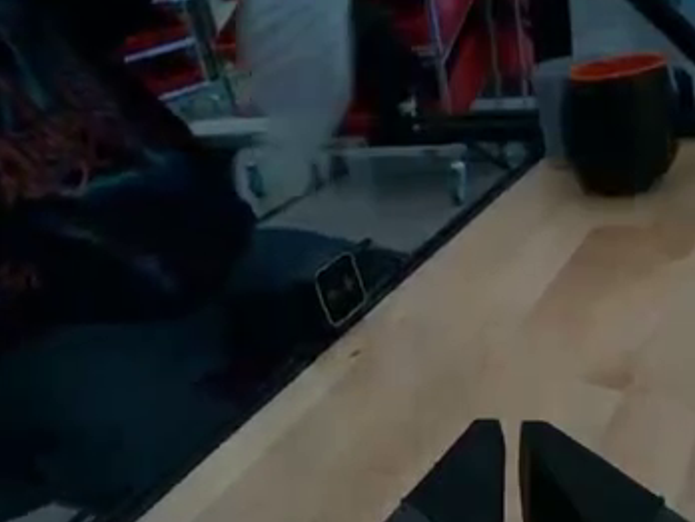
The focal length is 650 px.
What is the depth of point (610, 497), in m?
0.075
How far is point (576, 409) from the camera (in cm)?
35.2
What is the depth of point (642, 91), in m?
0.568
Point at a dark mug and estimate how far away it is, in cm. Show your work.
Pixel: (624, 95)
Opposite edges: (564, 125), (674, 125)
Span in pixels = 674 − 564 = 110 px
Physical span ≈ 10.1 cm
Distance from the camera = focal length × physical span / span in pixels = 650 × 10.1 / 110 = 59.7 cm
